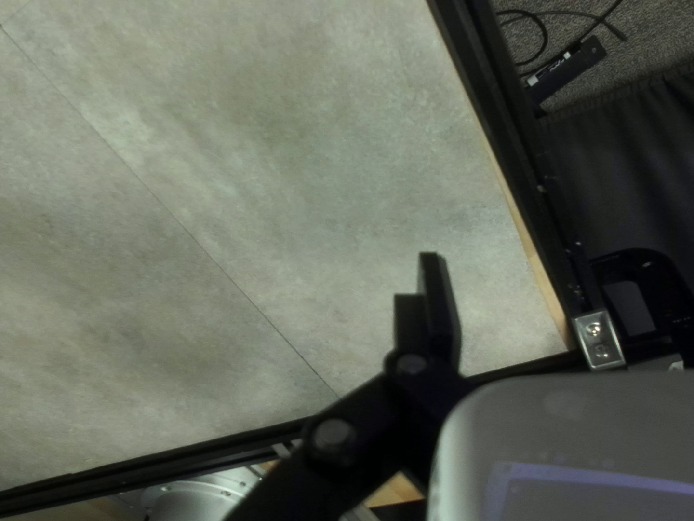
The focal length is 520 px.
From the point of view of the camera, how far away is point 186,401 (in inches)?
15.48

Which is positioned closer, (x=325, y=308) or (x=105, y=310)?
(x=325, y=308)

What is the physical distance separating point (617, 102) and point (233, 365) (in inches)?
35.53

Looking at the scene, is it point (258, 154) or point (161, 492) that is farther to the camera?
point (161, 492)

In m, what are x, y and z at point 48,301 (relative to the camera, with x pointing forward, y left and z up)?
(0.340, 0.190, -0.026)

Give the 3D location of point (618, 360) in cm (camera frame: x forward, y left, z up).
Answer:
(28.5, -15.3, -5.6)

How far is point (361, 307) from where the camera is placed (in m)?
0.308

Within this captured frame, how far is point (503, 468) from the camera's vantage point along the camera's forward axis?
0.069 metres

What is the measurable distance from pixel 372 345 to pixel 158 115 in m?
0.179

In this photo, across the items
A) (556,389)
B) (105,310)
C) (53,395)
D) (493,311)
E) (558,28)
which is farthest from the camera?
(558,28)

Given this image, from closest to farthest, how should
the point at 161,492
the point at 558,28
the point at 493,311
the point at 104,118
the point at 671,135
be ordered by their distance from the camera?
the point at 104,118 < the point at 493,311 < the point at 161,492 < the point at 671,135 < the point at 558,28

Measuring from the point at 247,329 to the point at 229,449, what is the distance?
0.427 feet

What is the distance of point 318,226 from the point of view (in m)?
0.274

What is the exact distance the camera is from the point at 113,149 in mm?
261

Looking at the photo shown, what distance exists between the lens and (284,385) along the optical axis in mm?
366

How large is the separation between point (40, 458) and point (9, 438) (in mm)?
35

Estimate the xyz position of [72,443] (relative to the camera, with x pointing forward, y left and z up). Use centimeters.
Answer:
(45.3, 23.5, -15.7)

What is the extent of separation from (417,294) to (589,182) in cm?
79.5

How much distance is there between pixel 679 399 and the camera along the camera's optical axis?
75mm

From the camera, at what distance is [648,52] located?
0.915 metres

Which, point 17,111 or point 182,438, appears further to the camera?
point 182,438

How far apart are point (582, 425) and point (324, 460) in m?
0.048

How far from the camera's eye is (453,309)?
0.125 meters
